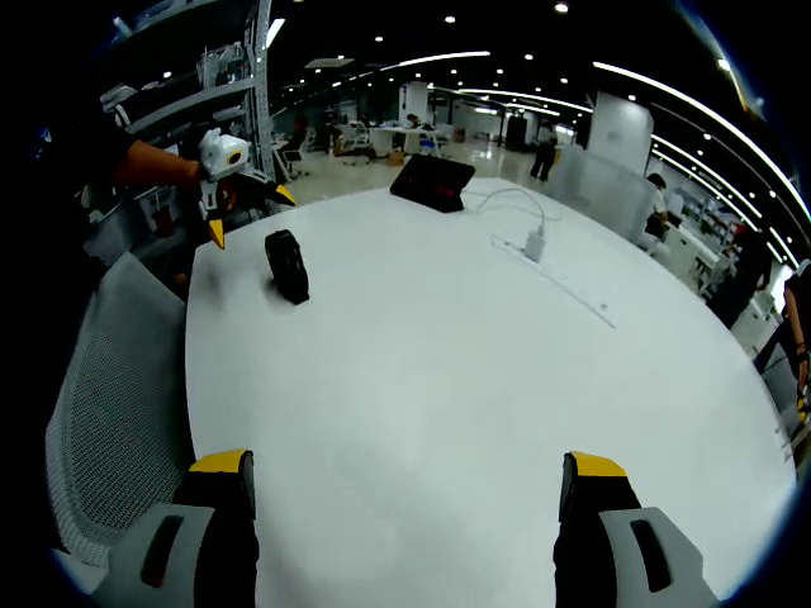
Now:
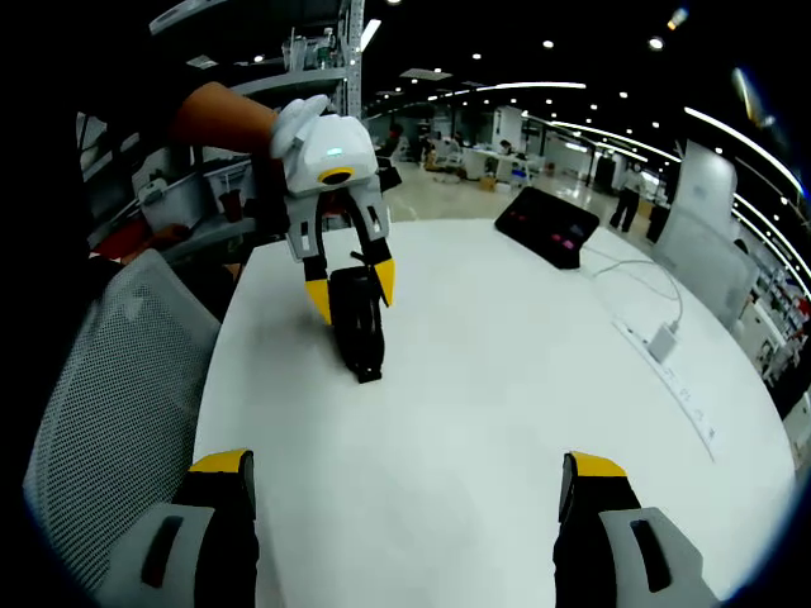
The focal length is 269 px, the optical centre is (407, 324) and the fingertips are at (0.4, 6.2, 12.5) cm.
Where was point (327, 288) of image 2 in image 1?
[265, 250]
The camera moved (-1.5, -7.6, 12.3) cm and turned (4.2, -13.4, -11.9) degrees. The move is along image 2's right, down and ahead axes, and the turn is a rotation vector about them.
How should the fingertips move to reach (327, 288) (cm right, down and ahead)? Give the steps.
Same point in image 1: (265, 250)
Lens distortion: too large to triangulate
Depth ≈ 24.5 cm
Right of the camera ≈ -7.6 cm
Down from the camera ≈ -3.4 cm
Offset = (right, down, depth) − fingertips = (-7.6, -3.4, 24.5) − (0.4, 6.2, 12.5) = (-8.0, -9.6, 12.0) cm
Between the fingers? no
